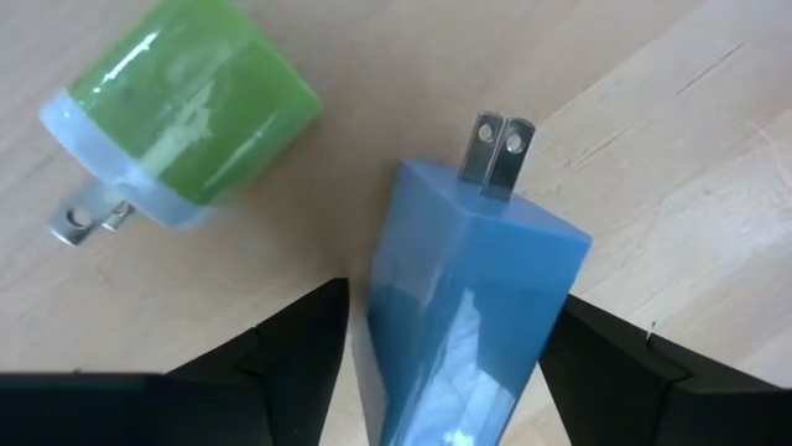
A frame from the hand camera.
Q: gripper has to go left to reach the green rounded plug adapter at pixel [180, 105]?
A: yep
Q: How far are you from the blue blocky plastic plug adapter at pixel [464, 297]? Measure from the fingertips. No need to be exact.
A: The gap is 4 centimetres.
